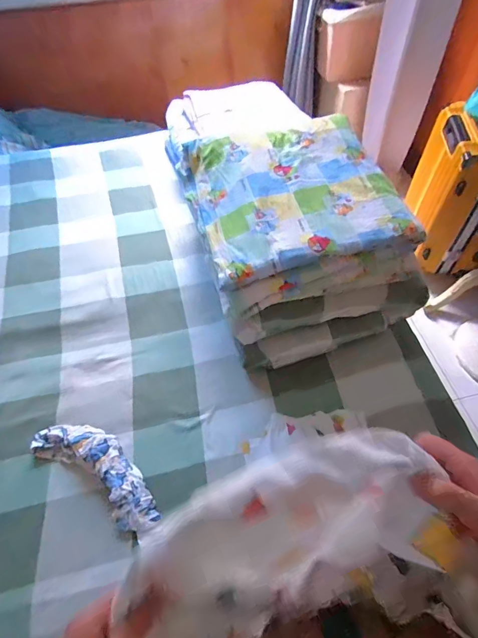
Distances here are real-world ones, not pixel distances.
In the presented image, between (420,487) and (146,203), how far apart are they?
1.39 meters

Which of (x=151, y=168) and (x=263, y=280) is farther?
(x=151, y=168)

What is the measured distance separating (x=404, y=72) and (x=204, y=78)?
0.97m

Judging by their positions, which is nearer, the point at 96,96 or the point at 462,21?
the point at 462,21

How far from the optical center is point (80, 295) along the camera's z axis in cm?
124.0

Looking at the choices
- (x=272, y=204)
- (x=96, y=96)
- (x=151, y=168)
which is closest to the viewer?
(x=272, y=204)

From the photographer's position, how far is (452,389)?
62.51 inches

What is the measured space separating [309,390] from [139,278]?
0.66 metres

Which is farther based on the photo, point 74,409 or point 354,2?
point 354,2

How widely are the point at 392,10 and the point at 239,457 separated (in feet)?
6.45

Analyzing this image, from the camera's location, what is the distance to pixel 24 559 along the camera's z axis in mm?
829

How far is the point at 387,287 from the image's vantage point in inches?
40.80

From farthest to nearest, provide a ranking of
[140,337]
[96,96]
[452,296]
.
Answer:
1. [96,96]
2. [452,296]
3. [140,337]

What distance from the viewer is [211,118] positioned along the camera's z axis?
4.708ft

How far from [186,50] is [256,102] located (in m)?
0.69

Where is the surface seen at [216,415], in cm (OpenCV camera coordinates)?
(-6.0, 25.0, 100.3)

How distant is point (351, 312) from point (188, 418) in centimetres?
51.9

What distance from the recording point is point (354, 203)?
3.259 ft

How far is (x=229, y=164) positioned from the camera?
106.3 cm

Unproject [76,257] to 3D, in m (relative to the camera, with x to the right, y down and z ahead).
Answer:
(-0.558, -0.213, 1.322)

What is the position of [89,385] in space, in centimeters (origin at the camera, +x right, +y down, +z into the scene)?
(-41.2, 18.4, 105.8)

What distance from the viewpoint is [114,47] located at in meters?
1.88

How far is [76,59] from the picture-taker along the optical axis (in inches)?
74.27
